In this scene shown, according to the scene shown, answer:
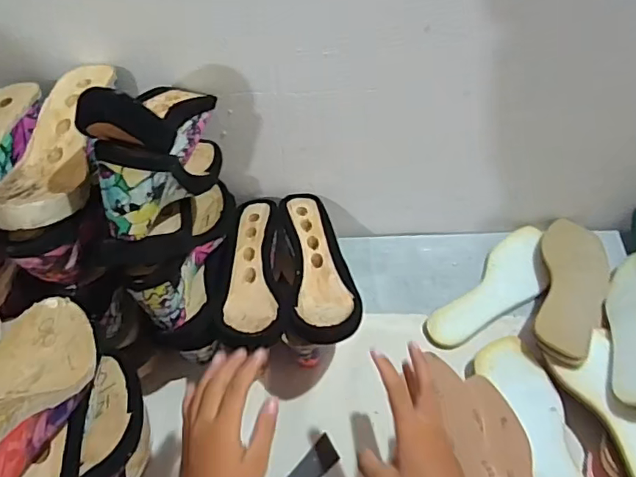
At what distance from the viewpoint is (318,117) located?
635mm

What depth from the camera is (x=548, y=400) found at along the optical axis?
61.6 centimetres

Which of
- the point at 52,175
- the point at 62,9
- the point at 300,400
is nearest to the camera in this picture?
the point at 52,175

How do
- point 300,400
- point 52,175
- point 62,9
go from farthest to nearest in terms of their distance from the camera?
point 300,400 > point 62,9 > point 52,175

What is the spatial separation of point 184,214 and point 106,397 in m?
0.20

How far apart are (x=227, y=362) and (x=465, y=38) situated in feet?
1.35

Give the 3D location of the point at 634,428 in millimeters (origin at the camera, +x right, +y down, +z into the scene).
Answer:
(317, 187, 565)

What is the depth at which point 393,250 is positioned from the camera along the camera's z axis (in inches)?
31.15

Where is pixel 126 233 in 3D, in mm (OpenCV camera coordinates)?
(-167, -6, 447)

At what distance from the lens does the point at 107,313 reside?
0.55m

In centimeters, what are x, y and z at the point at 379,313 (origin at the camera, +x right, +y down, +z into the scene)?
(8.0, 9.6, 71.2)

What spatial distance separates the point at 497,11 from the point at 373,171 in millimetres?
268

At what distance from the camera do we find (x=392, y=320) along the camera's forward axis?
0.70 meters

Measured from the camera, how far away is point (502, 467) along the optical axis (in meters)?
0.58

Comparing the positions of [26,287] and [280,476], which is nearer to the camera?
[26,287]

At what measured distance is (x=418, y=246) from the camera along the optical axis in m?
0.79

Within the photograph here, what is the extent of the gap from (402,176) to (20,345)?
49.6 centimetres

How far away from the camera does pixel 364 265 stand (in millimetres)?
778

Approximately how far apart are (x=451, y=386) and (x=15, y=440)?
1.464ft

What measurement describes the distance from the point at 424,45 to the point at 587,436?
1.505 ft

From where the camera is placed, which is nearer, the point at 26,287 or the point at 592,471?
the point at 26,287

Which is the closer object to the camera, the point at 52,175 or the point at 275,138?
the point at 52,175

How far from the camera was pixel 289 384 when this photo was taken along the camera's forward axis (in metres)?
0.68
